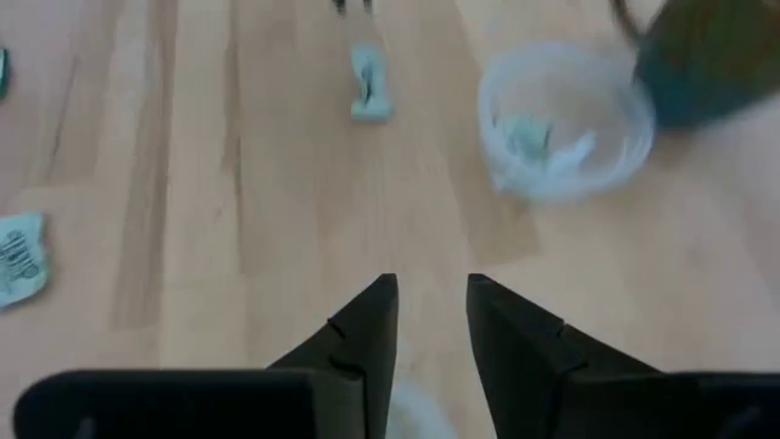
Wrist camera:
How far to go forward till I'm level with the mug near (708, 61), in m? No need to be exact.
0.15
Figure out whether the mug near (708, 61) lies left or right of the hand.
right
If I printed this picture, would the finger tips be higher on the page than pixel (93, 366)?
yes
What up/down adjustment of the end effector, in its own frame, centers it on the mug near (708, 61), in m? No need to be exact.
0.06 up
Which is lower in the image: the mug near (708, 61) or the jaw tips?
the jaw tips
